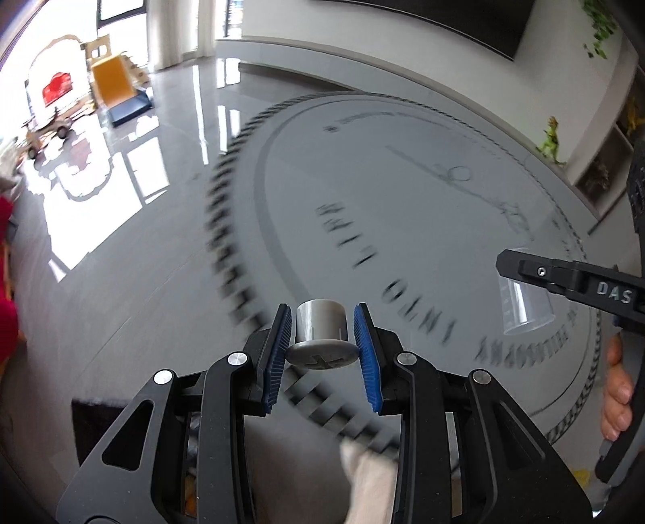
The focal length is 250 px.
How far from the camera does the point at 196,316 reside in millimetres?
176

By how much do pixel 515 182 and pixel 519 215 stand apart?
15.7 centimetres

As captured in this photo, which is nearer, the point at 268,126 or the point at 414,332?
the point at 414,332

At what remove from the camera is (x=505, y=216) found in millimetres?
337

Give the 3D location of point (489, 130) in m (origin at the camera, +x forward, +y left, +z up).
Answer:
(1.016, -0.895, 0.700)

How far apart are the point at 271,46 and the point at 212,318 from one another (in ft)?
6.658

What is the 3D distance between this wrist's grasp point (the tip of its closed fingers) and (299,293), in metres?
0.076

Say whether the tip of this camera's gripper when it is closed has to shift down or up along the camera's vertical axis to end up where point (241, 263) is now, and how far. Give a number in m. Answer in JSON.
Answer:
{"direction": "up", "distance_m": 0.031}

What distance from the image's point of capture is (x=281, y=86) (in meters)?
1.616

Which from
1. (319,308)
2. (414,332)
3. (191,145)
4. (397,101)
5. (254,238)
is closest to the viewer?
(319,308)

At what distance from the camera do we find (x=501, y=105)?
1.071m

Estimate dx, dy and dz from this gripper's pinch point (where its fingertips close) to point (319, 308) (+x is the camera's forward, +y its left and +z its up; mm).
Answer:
(-24, 2, 13)

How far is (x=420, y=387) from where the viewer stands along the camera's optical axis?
0.201 ft

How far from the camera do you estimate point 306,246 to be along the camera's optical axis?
231 mm

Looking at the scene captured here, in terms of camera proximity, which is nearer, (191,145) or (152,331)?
(152,331)

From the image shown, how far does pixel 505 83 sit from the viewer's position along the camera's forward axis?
94.6cm

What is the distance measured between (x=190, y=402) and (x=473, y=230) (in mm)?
346

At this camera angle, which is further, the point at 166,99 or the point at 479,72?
the point at 166,99

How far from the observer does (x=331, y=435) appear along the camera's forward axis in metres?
0.142

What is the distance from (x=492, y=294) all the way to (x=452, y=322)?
0.077 metres

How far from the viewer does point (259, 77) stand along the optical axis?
173.5 centimetres

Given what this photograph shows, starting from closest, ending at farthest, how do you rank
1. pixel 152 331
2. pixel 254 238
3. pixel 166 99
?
1. pixel 152 331
2. pixel 254 238
3. pixel 166 99

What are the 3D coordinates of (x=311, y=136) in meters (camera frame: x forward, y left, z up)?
(0.351, 0.021, 0.188)

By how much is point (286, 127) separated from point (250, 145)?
78 mm

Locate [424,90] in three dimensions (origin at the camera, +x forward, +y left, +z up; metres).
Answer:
(1.093, -0.556, 0.941)

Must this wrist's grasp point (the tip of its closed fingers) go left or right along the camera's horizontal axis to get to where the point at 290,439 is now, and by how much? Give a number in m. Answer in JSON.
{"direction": "left", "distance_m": 0.024}
